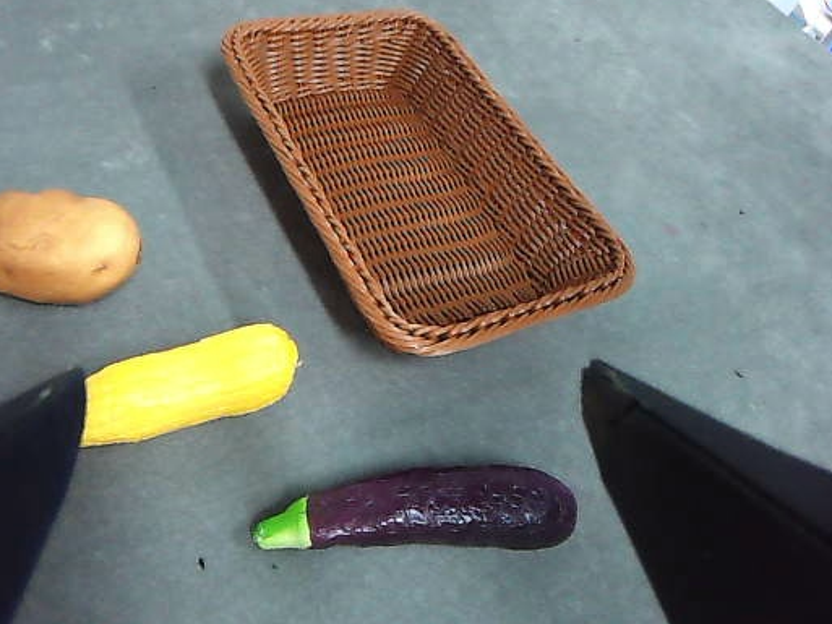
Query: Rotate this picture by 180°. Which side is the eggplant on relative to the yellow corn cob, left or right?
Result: Left.
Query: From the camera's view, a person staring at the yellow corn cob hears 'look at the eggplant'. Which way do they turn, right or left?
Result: Right.
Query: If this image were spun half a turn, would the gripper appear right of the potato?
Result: No.
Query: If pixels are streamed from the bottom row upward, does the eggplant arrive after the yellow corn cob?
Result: No.
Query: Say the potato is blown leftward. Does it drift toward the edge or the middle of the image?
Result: The edge.
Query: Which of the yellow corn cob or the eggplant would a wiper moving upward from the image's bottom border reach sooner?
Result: The eggplant.
